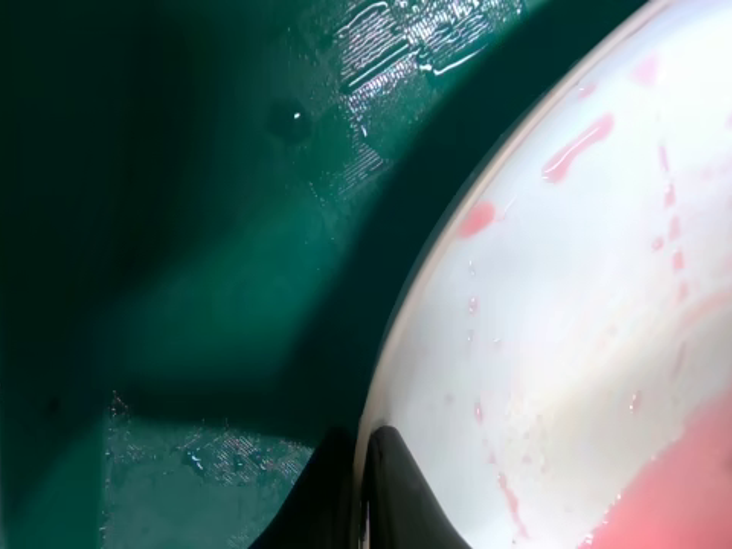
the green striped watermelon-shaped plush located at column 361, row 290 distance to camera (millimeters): No green striped watermelon-shaped plush visible.
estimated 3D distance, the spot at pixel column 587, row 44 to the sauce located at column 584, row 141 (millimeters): 16
